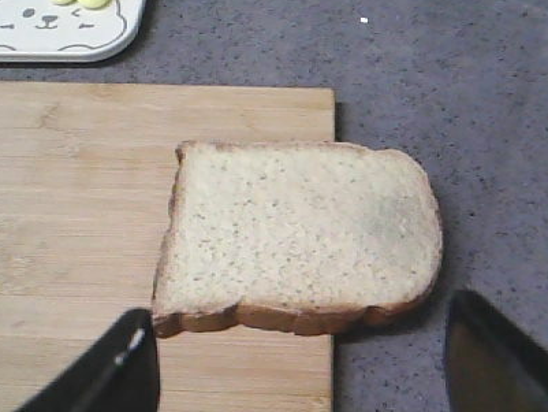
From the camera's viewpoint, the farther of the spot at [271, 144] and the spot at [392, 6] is the spot at [392, 6].
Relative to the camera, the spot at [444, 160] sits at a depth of 40 centimetres.
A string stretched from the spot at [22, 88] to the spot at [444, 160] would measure 27 centimetres.
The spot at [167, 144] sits 40 centimetres from the camera.
